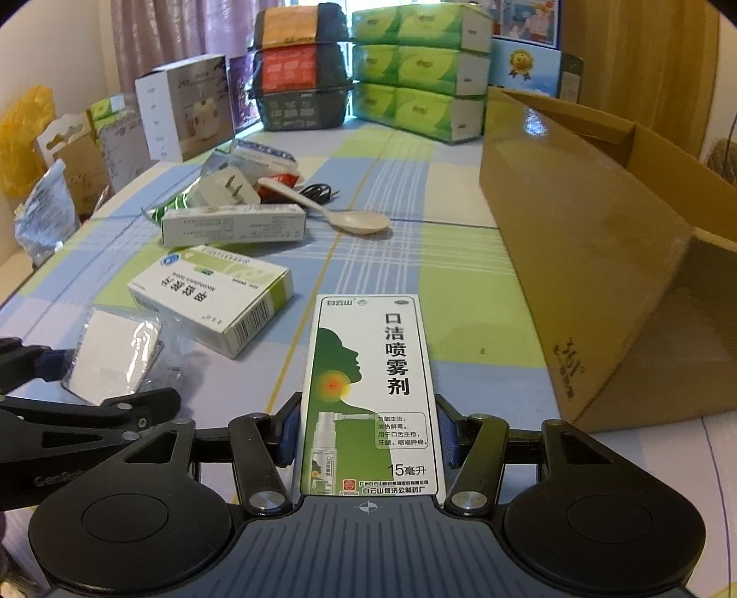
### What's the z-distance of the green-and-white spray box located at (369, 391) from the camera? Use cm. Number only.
13.1

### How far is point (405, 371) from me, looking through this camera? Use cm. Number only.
13.7

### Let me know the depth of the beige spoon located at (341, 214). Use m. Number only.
0.332

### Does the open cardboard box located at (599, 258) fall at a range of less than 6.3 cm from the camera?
no

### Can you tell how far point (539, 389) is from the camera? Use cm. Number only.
18.9

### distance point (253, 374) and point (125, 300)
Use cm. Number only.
16.4

